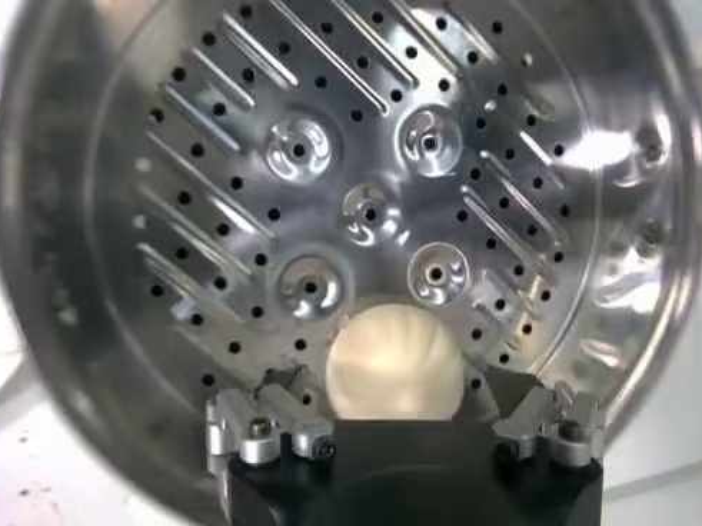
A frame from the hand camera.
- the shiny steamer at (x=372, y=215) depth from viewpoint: 26.3 cm.
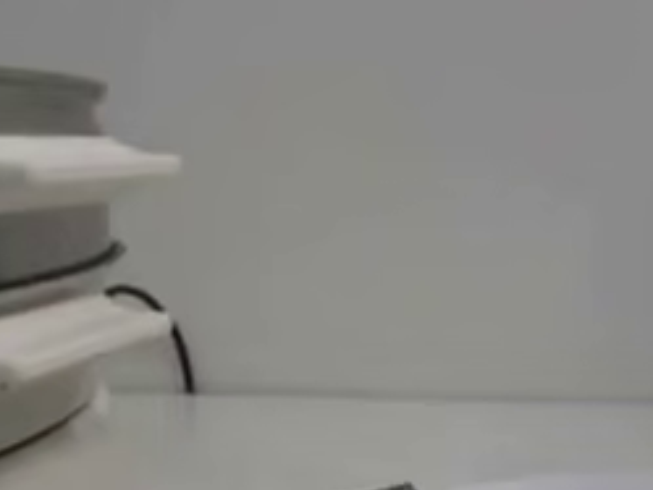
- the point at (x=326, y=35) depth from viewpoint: 63.7 cm.
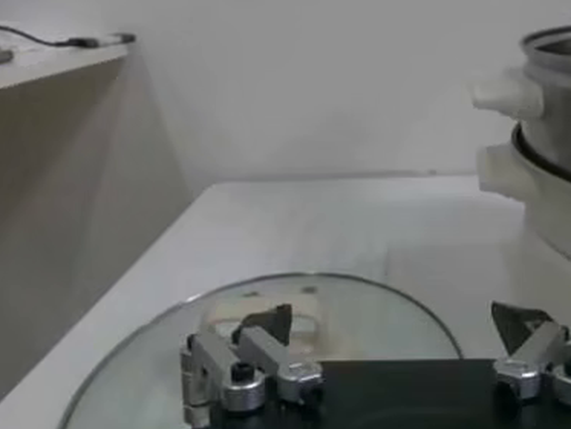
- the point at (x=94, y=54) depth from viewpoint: 67.3 cm.
